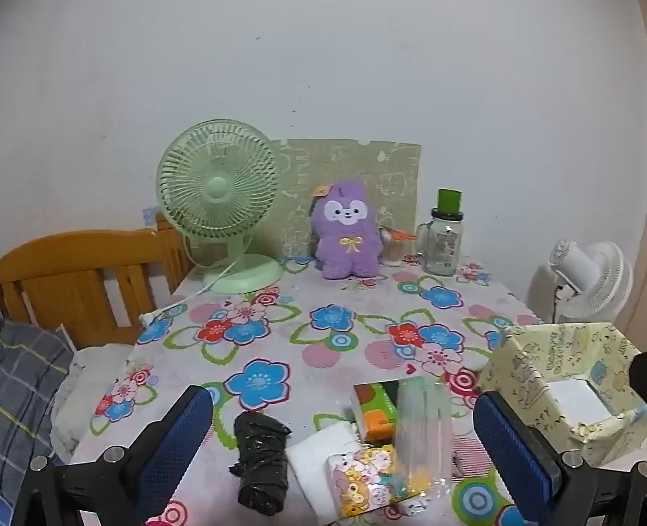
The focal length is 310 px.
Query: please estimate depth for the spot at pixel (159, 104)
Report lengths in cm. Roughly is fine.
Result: 60 cm
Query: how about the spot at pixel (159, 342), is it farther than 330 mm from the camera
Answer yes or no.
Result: yes
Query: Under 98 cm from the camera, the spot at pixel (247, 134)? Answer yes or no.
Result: yes
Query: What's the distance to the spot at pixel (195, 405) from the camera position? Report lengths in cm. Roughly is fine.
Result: 9 cm
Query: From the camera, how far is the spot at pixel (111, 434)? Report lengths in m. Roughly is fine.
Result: 0.26 m
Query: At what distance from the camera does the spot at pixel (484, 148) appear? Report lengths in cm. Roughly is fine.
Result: 69 cm
